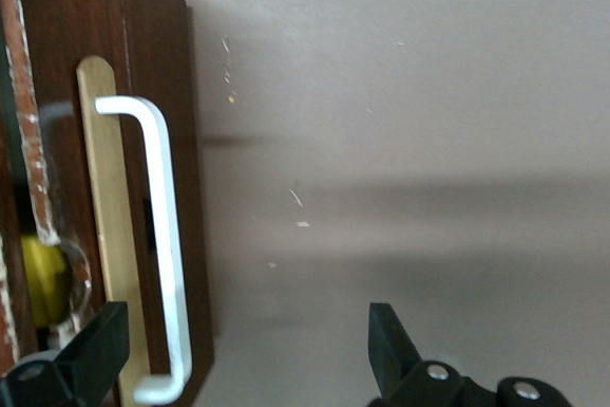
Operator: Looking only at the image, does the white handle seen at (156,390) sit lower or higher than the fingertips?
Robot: In the image, the white handle seen at (156,390) appears lower than the fingertips.
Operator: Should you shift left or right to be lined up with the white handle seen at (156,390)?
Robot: I'm going with left.
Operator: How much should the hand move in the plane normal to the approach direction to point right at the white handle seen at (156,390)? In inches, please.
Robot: The gripper should go 2.1 in to the left and 2.6 in down.
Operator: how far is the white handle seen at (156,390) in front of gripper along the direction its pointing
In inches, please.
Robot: Close to 1.8 in.
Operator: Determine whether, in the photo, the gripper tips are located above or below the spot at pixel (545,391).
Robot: In the photo, the gripper tips are above the spot at pixel (545,391).
